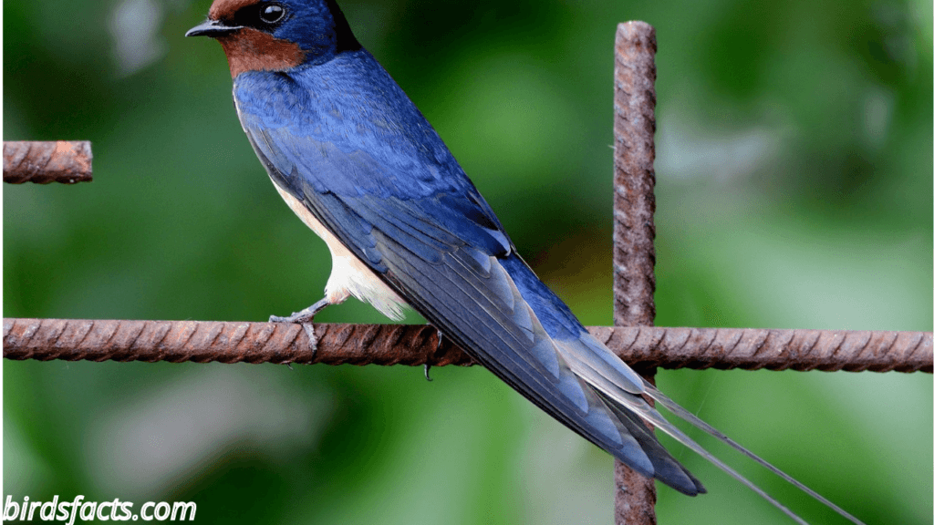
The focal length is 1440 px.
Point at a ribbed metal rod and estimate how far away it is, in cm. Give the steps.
Pixel: (428, 350)
Edges: (3, 337), (931, 350)
Size in pixels = sqrt((931 - 3)^2 + (350 - 337)^2) = 928 px
Real size: about 20.0 cm
Depth = focal length * real size / size in pixels = 1440 * 20.0 / 928 = 31.0 cm
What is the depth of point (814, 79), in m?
0.432
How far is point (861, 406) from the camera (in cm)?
40.0
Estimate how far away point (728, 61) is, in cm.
42.3
